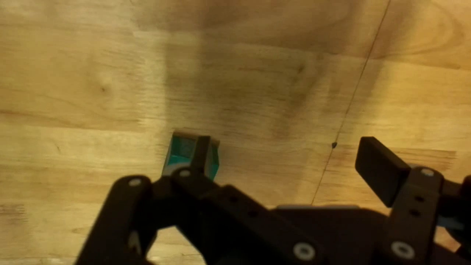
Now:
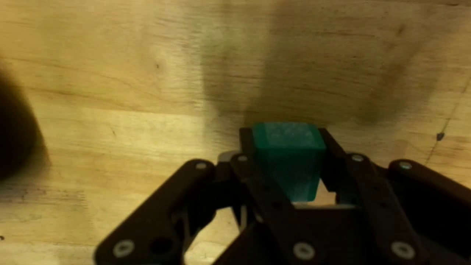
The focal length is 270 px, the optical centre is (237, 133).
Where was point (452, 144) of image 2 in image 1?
[342, 150]
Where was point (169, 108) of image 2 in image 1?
[115, 126]
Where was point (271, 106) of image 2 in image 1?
[206, 123]
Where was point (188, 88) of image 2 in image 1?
[132, 109]
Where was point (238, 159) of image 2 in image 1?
[180, 174]
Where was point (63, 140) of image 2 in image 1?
[3, 156]
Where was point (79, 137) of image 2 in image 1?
[21, 153]
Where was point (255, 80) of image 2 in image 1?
[191, 103]
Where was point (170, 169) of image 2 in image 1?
[116, 179]
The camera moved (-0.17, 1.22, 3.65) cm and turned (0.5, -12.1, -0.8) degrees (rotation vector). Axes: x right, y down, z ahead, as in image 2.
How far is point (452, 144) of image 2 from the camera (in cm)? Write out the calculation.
In image 1: (342, 150)
Lens distortion: small
Corrected for the turn = (342, 150) rotated by (-0.5, 12.1, 0.8) degrees = (414, 157)
Shift in x = 414 - 452 = -38 px
Pixels from centre = 414 - 237 = 177 px
Depth = (focal length * move right - pixels from centre * move ahead) / shift = (270 * (-0.17) - 177 * 3.65) / (-38) = (-45.9 - 646.05) / (-38) = -691.95 / (-38) = 18.2 cm
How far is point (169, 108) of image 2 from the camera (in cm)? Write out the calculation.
In image 1: (115, 126)
Lens distortion: small
Corrected for the turn = (115, 126) rotated by (-0.5, 12.1, 0.8) degrees = (179, 128)
Shift in y = 128 - 108 = 20 px
Pixels from centre = 128 - 133 = -5 px
Depth = (focal length * move down - pixels from centre * move ahead) / shift = (270 * 1.22 - (-5) * 3.65) / 20 = (329.4 - (-18.25)) / 20 = 347.65 / 20 = 17.4 cm
